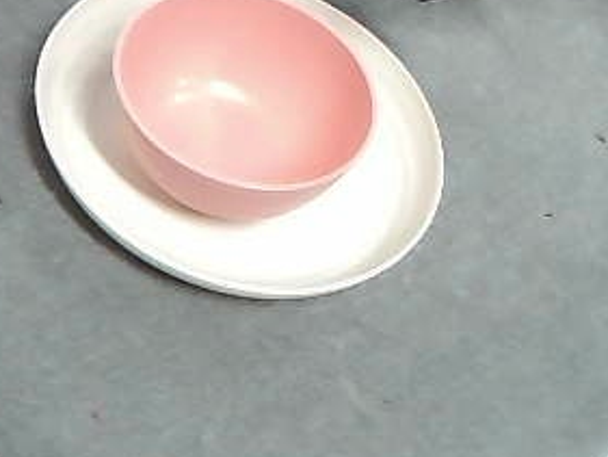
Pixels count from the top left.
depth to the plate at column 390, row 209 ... 19.7 inches
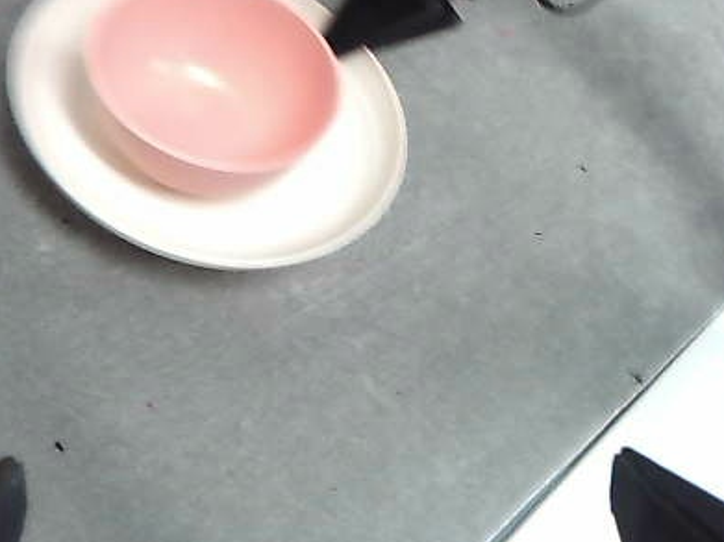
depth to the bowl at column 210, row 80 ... 19.0 inches
